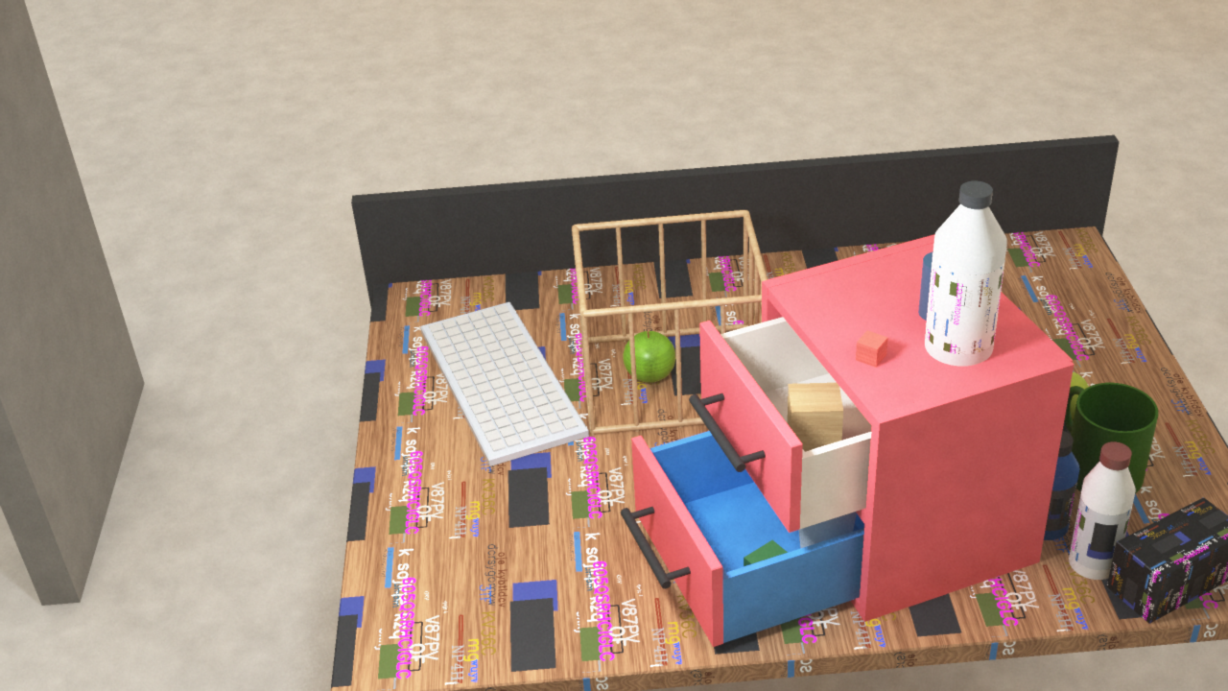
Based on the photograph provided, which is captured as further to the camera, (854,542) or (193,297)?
(193,297)

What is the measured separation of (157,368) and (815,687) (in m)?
1.52

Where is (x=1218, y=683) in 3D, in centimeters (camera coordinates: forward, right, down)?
(226.3, 92.0, 51.5)

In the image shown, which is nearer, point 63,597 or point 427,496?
point 427,496

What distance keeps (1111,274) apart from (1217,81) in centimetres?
195.7

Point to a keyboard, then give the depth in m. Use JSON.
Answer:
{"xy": [503, 384], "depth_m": 1.917}

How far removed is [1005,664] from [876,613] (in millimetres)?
822

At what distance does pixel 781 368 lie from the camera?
5.442 ft

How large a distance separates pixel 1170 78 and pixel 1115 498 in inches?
99.82

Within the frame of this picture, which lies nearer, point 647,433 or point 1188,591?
point 1188,591

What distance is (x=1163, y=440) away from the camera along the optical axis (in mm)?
1794

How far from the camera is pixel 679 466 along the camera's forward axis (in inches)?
66.48

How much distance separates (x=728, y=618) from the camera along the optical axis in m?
1.54

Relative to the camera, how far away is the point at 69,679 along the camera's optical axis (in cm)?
238.8

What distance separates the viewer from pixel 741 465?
148.8 centimetres

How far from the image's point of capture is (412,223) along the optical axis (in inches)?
82.00

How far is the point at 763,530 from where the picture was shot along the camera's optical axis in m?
1.69

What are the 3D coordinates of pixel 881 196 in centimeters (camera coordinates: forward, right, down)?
(210.8, 37.9, -21.1)
